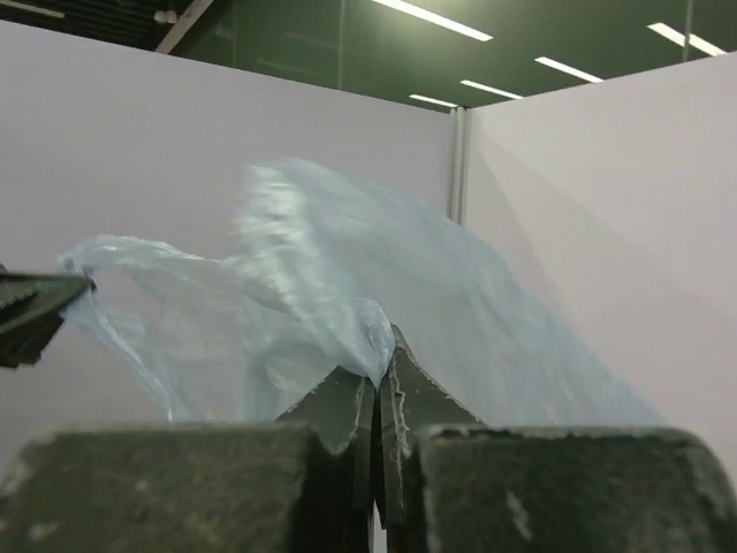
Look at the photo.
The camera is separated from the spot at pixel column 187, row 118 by 71 cm.
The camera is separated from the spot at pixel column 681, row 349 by 65 cm.
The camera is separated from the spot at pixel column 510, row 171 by 84 cm.
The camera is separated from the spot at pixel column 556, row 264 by 78 cm.
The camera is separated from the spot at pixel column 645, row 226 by 68 cm.
